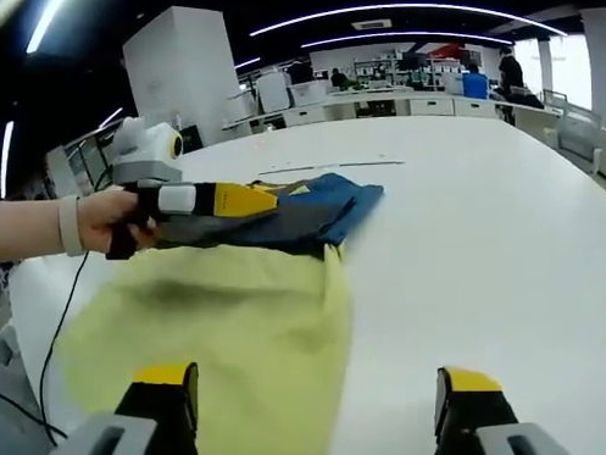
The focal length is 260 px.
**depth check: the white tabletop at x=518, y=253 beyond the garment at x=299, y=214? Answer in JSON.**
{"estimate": false}

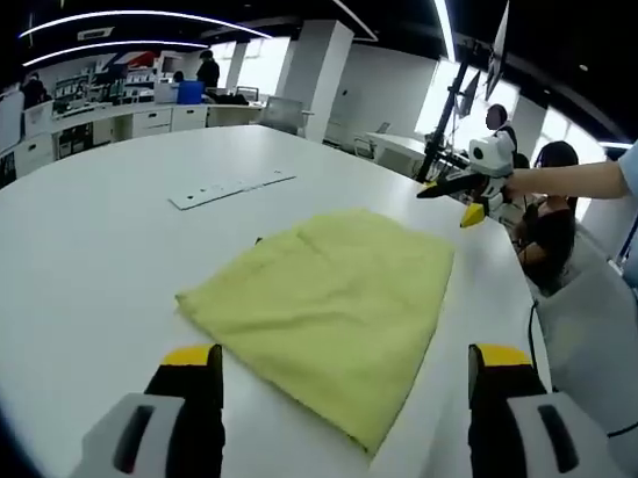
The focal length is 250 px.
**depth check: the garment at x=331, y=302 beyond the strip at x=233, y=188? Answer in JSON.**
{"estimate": false}

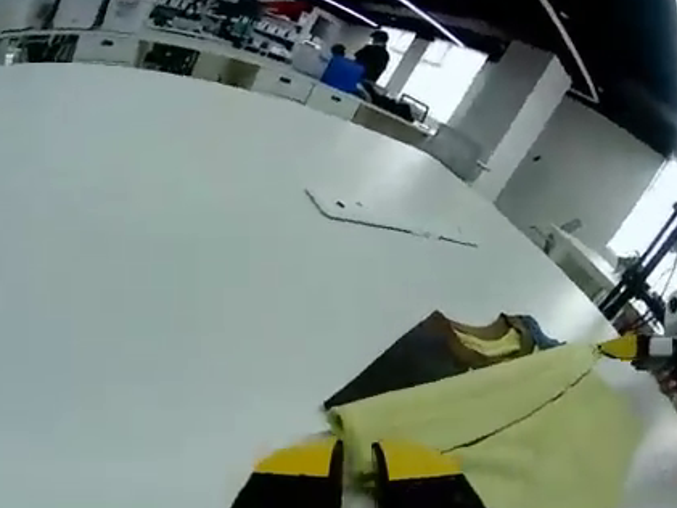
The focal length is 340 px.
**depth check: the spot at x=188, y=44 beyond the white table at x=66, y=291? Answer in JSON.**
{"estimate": true}

